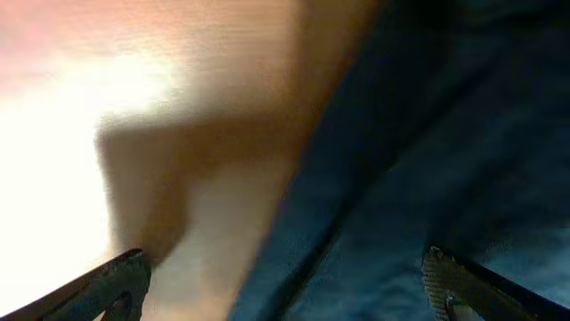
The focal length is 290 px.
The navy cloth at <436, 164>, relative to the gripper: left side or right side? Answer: I'd say right.
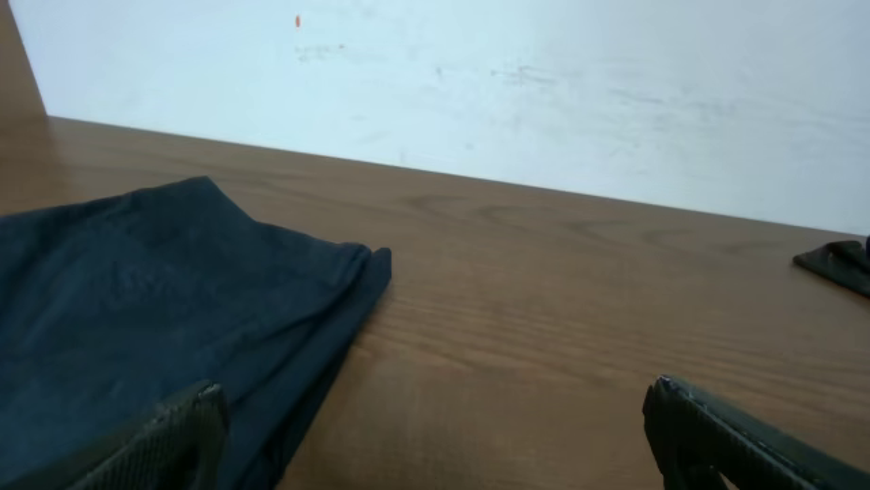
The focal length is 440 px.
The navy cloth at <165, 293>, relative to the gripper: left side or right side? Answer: I'd say left.
